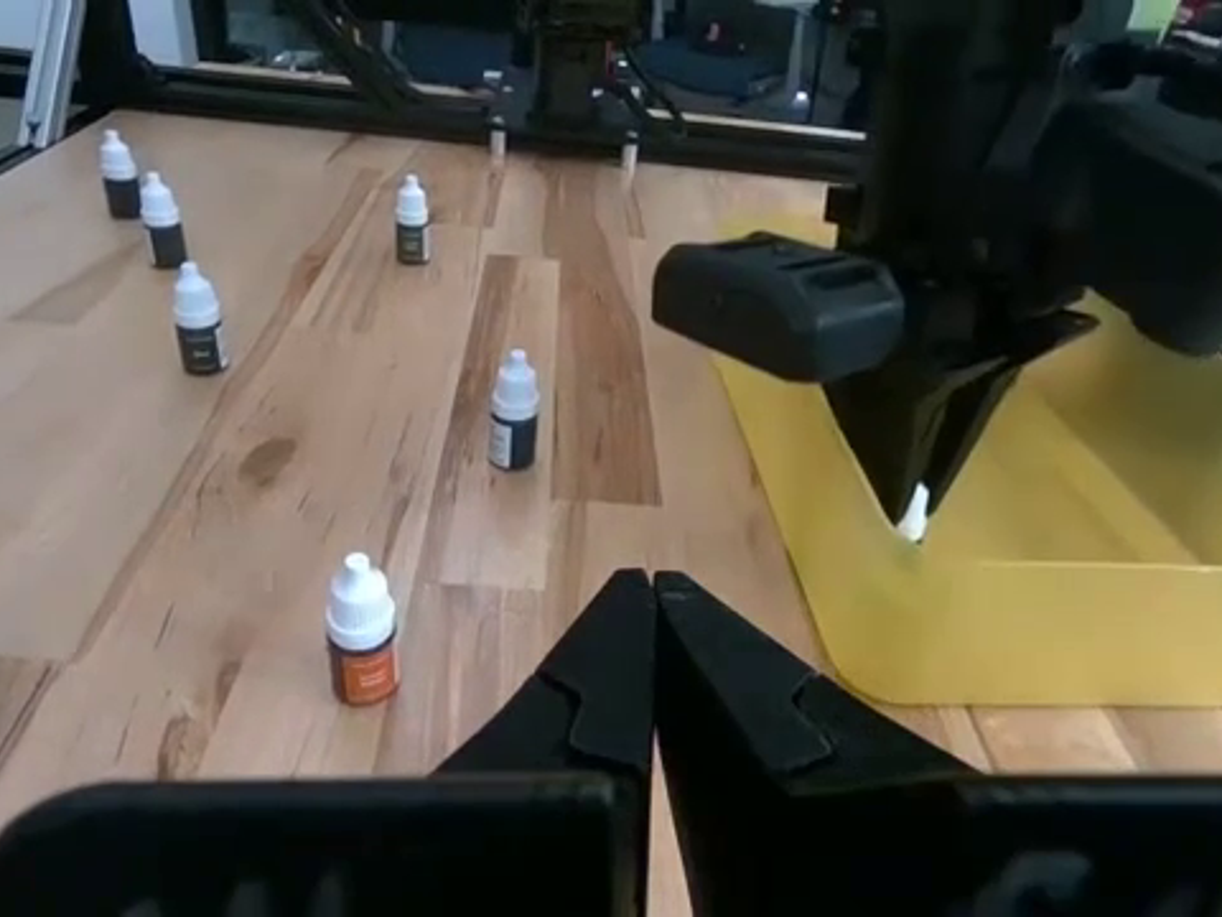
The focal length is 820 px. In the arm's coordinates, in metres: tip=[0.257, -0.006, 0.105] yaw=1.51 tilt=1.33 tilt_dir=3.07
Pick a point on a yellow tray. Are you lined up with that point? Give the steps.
Yellow tray: at (1190, 472)
Spot straight below the gripper: below the picture
Gap right in the picture ≈ 0.256 m
Gap up in the picture ≈ 0.198 m
Picture right, in the arm's axes = (cos(yaw), sin(yaw)) = (cos(1.51), sin(1.51)) = (0.061, 0.998)
Picture up, in the arm's axes = (-sin(yaw), cos(yaw)) = (-0.998, 0.061)
Move = gap right * picture right + gap up * picture up = 0.256 * (0.061, 0.998) + 0.198 * (-0.998, 0.061) = (-0.182, 0.268) m
Goal = tip + move = (0.257, -0.006) + (-0.182, 0.268) = (0.075, 0.262) m
Length of the move = sqrt((-0.182)^2 + 0.268^2) = 0.324 m
Lined up (within 0.02 m)? 0.324 >= 0.02, so no
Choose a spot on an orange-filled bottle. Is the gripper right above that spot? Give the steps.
Orange-filled bottle: at (357, 594)
Spot straight below the gripper: below the picture
Gap right in the picture ≈ -0.060 m
Gap up in the picture ≈ 0.083 m
Picture right, in the arm's axes = (cos(yaw), sin(yaw)) = (cos(1.51), sin(1.51)) = (0.061, 0.998)
Picture up, in the arm's axes = (-sin(yaw), cos(yaw)) = (-0.998, 0.061)
Move = gap right * picture right + gap up * picture up = -0.060 * (0.061, 0.998) + 0.083 * (-0.998, 0.061) = (-0.086, -0.055) m
Goal = tip + move = (0.257, -0.006) + (-0.086, -0.055) = (0.171, -0.061) m
Length of the move = sqrt((-0.086)^2 + (-0.055)^2) = 0.102 m
Lined up (within 0.02 m)? 0.102 >= 0.02, so no
